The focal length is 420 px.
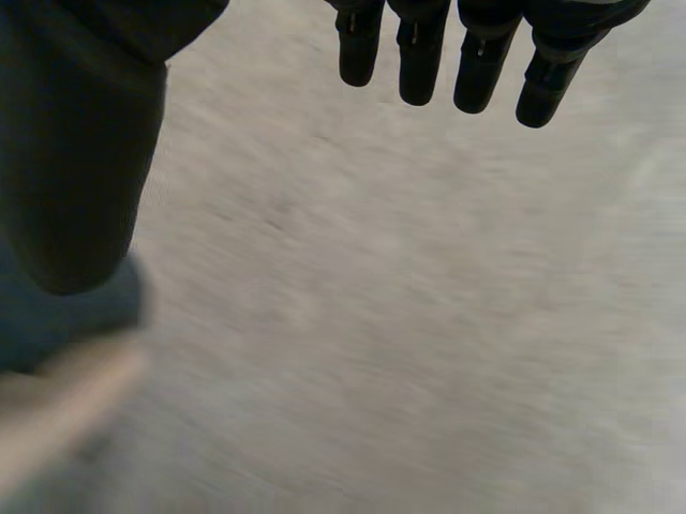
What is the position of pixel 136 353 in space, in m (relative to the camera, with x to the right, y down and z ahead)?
(-0.292, 0.145, 0.604)

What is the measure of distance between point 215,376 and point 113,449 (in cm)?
18.9

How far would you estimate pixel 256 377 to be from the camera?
2.156ft

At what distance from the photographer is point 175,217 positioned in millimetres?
584

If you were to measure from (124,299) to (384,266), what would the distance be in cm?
38.1

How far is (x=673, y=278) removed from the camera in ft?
2.573

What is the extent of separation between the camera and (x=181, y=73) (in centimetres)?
54.8

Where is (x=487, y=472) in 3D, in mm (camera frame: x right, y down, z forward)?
(280, 415, 793)

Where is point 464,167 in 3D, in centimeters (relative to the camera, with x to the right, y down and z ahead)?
(19.4, -13.4, 65.4)

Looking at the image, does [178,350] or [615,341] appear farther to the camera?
[615,341]

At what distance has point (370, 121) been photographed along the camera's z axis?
0.610 metres

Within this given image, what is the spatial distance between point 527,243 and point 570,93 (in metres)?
0.246

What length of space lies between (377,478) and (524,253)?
1.537ft

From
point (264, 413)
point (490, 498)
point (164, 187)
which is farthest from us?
point (490, 498)

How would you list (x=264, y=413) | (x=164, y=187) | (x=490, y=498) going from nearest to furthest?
(x=164, y=187), (x=264, y=413), (x=490, y=498)

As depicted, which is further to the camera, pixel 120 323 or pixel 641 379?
pixel 641 379

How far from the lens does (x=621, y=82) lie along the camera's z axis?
2.225ft

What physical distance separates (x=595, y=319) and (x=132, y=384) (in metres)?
0.791

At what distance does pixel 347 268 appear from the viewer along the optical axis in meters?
0.650

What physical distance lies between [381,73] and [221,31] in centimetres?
22.2

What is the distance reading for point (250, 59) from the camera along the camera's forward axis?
56.1 centimetres

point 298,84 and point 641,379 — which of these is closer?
point 298,84

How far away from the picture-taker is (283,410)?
679 millimetres
